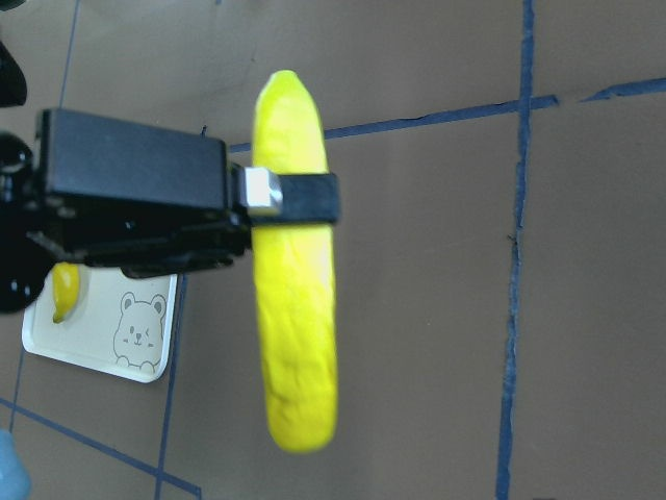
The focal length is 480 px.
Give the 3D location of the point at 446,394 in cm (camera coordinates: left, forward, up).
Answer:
(-9.3, 39.5, -12.0)

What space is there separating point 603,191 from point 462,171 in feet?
0.359

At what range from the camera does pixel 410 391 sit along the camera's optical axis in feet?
1.358

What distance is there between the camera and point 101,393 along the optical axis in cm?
66.7

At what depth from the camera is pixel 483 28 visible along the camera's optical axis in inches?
16.61

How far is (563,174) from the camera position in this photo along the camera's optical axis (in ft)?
1.207

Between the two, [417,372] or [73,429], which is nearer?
[417,372]

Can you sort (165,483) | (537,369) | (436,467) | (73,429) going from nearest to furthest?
1. (537,369)
2. (436,467)
3. (165,483)
4. (73,429)

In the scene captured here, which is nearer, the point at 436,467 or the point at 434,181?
the point at 436,467

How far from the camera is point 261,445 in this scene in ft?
1.634

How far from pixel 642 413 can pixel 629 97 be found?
22.2 cm

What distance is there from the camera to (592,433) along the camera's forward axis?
334 mm

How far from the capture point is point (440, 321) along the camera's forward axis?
16.03 inches

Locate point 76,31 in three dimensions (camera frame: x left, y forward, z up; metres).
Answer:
(0.467, 0.869, 0.393)

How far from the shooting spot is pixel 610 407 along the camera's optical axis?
12.98 inches

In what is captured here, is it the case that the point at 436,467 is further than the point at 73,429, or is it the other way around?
the point at 73,429

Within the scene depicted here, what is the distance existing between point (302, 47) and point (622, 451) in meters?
0.483

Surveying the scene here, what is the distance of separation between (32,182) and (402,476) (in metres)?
0.365

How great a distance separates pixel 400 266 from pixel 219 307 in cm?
23.8

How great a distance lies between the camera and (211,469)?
20.98 inches

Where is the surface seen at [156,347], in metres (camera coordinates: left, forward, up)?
(0.226, 0.613, -0.126)

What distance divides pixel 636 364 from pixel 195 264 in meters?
0.296

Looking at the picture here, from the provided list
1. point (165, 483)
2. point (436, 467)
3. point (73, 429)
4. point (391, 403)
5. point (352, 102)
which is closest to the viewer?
point (436, 467)
